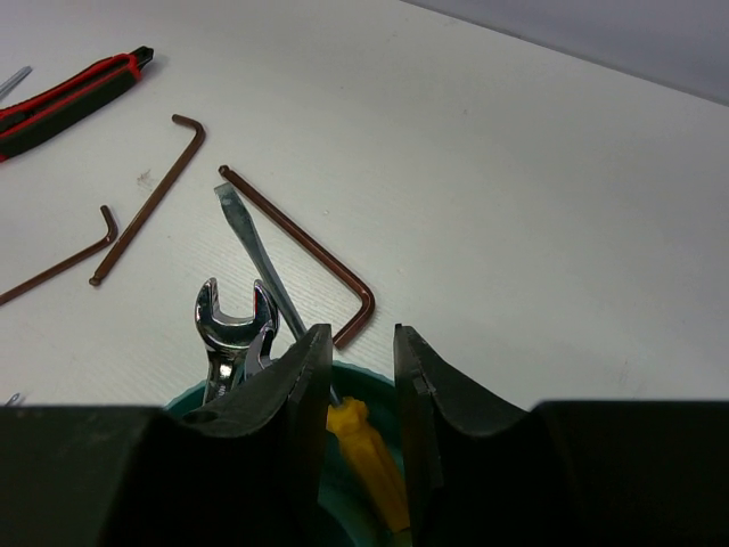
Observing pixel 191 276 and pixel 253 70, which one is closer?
pixel 191 276

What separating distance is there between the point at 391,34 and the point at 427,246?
8.03 inches

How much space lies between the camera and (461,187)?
1.002 ft

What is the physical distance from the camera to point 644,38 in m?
0.332

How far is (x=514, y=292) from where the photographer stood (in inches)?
10.66

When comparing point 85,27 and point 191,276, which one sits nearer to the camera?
point 191,276

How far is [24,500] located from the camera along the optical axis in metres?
0.030

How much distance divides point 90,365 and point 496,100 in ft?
1.088

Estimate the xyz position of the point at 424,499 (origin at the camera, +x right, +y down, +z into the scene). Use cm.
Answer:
(1.0, 3.6, 7.0)

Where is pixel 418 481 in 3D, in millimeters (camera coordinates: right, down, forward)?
(10, 37, 79)

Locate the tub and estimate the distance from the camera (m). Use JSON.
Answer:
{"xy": [361, 377], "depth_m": 0.167}

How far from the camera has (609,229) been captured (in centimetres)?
28.3

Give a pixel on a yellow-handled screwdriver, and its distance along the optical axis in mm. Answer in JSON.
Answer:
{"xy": [365, 457], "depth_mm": 150}

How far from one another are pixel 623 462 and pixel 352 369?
0.140m

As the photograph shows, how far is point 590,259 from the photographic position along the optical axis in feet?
0.905

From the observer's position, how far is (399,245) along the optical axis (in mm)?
290

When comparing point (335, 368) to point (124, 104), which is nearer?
point (335, 368)

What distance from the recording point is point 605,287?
0.877 feet

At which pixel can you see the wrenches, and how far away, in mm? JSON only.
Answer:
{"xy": [234, 331], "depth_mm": 150}

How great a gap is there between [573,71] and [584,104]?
35mm
